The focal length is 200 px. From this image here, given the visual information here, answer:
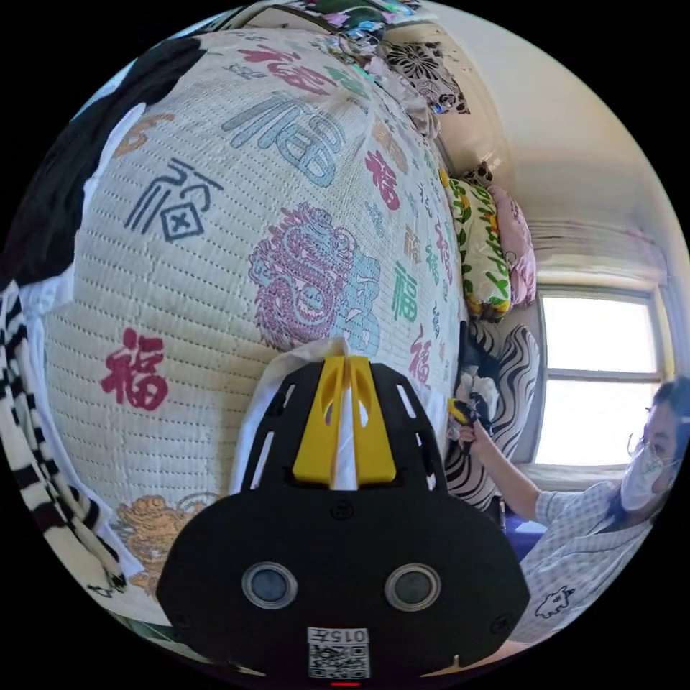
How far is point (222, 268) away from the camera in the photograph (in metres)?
0.129

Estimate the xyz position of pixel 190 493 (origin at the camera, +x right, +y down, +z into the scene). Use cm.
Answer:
(-12.9, 11.5, 10.9)

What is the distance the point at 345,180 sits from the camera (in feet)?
0.744

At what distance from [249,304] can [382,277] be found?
0.217m

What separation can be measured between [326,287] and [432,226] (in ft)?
1.766

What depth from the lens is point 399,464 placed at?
2.49 inches

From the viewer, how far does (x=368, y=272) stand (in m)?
0.273

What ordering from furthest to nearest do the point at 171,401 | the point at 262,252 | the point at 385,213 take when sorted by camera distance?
1. the point at 385,213
2. the point at 262,252
3. the point at 171,401

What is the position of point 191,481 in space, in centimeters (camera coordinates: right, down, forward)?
(-12.6, 10.4, 11.3)

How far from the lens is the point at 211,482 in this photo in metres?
0.126

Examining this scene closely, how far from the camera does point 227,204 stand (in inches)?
4.75

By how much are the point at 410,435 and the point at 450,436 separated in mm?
882

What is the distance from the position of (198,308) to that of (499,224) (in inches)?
63.76

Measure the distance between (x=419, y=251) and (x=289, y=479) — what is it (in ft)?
1.635

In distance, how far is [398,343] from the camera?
13.52 inches

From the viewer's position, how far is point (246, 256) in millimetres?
142

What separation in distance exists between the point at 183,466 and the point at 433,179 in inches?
45.30

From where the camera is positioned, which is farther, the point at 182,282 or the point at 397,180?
the point at 397,180

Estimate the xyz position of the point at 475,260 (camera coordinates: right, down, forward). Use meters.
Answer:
(0.725, -0.523, 0.949)

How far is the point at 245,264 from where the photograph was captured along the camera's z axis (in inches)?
5.61

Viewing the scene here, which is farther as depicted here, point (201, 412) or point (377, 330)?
point (377, 330)

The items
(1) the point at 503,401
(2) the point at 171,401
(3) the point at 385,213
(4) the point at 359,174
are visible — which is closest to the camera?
(2) the point at 171,401
